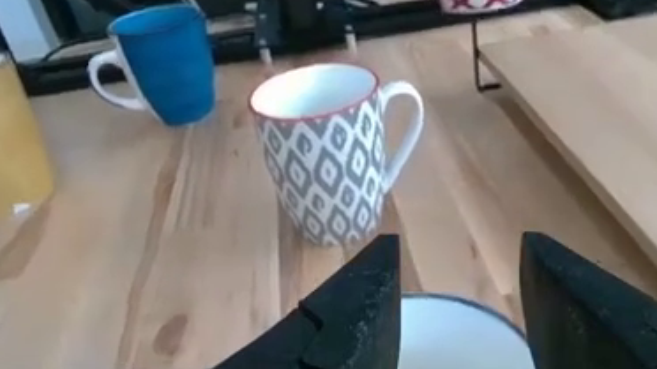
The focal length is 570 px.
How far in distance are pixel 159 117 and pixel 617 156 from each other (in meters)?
0.440

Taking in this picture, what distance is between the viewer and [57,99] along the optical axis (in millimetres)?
720

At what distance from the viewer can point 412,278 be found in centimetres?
36.2

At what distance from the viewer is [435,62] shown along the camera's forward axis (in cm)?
63.7

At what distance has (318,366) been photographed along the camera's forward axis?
6.1 centimetres

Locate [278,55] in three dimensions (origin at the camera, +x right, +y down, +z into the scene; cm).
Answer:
(-6.0, -16.0, 72.2)

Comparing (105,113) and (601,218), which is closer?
(601,218)

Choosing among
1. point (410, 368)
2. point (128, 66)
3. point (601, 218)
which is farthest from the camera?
point (128, 66)

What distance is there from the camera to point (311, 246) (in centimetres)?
40.7

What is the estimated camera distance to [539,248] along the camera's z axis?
0.308 ft

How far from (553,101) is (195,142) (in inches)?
13.09

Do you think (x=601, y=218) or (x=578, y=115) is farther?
(x=578, y=115)

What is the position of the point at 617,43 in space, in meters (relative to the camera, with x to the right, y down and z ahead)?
(0.267, -0.131, 0.495)

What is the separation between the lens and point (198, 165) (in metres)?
0.531

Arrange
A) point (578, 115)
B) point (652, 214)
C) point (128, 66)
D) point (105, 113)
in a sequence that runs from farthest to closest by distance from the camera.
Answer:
1. point (105, 113)
2. point (128, 66)
3. point (578, 115)
4. point (652, 214)

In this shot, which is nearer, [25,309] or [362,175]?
[362,175]

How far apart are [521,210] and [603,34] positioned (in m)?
0.239

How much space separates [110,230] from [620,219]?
1.209 ft

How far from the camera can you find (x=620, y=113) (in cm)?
39.4

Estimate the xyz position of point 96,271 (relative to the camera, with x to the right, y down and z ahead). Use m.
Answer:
(-0.160, 0.060, 0.430)

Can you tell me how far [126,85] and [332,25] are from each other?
0.260 m

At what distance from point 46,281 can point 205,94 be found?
24.4 cm

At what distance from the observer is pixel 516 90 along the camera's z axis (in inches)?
17.72
